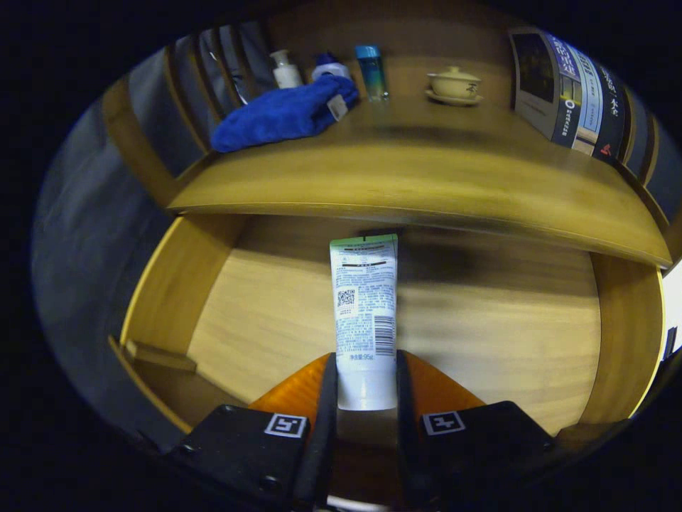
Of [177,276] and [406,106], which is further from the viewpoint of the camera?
[406,106]

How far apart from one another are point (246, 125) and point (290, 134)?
0.078 metres

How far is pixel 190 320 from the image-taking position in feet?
0.820

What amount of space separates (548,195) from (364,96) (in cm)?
42.0

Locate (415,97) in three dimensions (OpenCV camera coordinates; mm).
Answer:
(125, -343, 321)

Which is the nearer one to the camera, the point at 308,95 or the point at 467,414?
the point at 467,414

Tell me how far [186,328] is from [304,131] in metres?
0.318

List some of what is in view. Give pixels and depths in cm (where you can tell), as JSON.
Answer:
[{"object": "wooden countertop", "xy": [418, 181]}, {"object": "open wooden drawer", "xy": [184, 284]}, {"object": "saucer", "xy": [452, 100], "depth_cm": 26.3}, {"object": "printed booklet", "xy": [567, 89]}, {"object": "white tube", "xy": [365, 313]}, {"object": "folded blue towel", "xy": [284, 114], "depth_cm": 23.6}]

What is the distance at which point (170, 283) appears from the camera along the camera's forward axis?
0.722 feet

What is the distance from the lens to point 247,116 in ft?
0.835

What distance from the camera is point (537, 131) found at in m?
0.184

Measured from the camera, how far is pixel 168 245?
21.3 cm

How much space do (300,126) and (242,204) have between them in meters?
0.146

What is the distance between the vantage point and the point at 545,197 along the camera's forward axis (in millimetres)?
115

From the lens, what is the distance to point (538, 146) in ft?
0.526

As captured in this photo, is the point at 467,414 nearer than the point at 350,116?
Yes

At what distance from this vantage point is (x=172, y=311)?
0.224m

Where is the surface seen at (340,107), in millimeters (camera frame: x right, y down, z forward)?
(-8, -247, 273)
